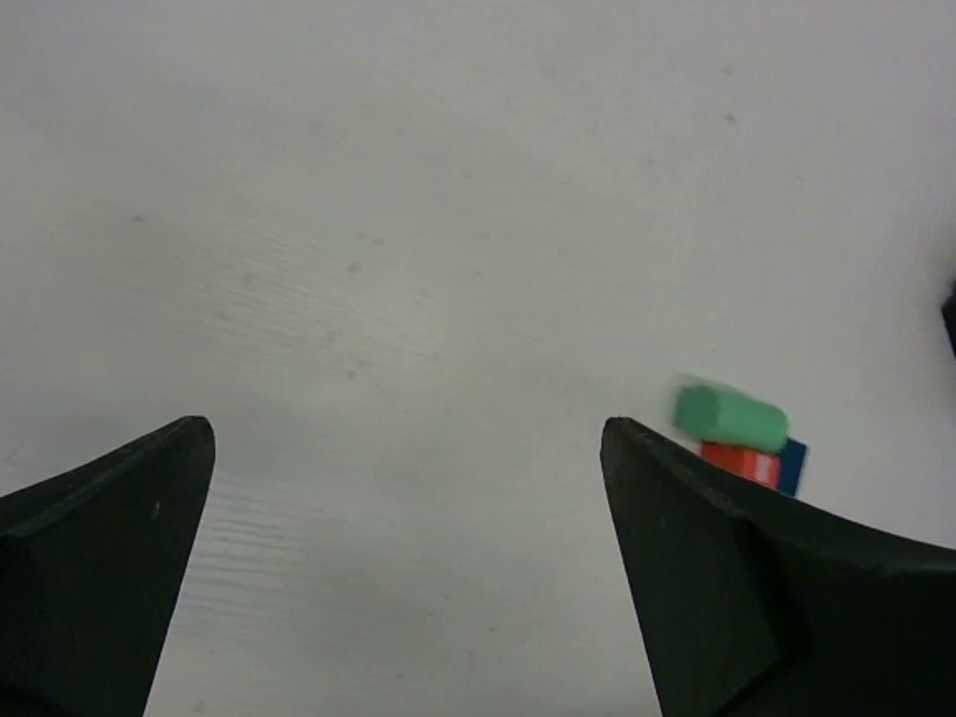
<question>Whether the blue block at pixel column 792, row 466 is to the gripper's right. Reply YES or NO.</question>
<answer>YES</answer>
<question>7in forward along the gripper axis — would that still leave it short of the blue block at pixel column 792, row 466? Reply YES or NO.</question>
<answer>NO</answer>
